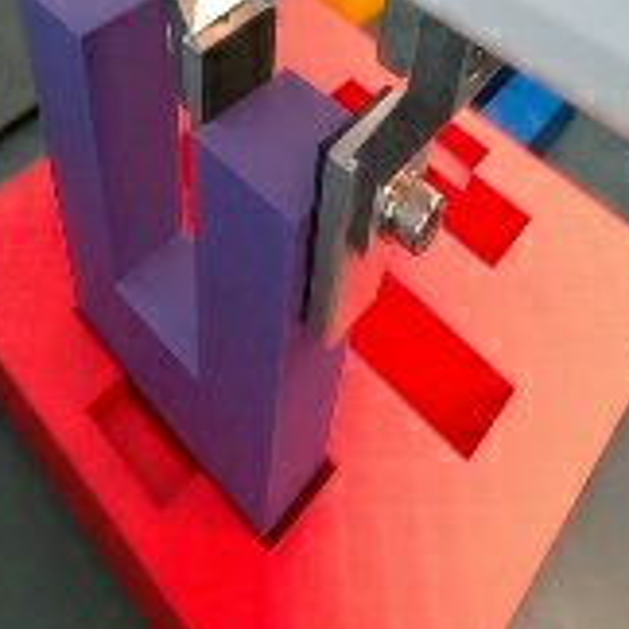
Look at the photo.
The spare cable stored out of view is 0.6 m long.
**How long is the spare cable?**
The spare cable is 0.6 m long.

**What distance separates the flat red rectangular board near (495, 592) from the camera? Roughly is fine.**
19 cm

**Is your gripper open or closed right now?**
Closed on an object

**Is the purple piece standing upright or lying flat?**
The purple piece is standing upright.

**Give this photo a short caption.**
Purple U-shaped block over red slotted board

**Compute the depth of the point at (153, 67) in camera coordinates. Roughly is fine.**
18 cm

